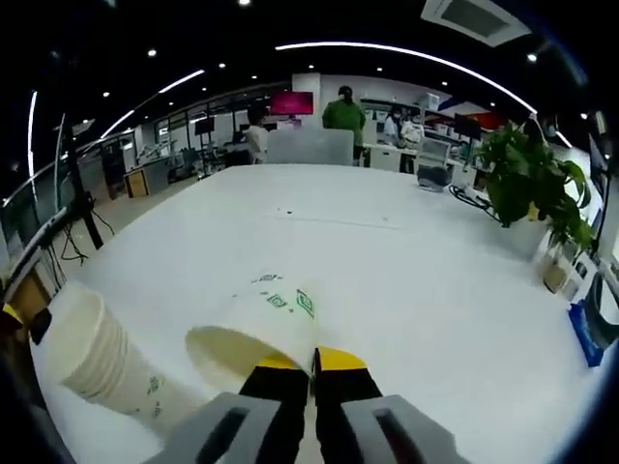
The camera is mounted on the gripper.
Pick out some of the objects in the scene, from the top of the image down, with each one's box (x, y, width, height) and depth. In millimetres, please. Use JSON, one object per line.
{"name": "pink display screen", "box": [270, 91, 43, 24], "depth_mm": 2287}
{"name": "white office chair", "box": [268, 128, 86, 38], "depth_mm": 926}
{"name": "black cable", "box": [449, 185, 51, 37], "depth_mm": 565}

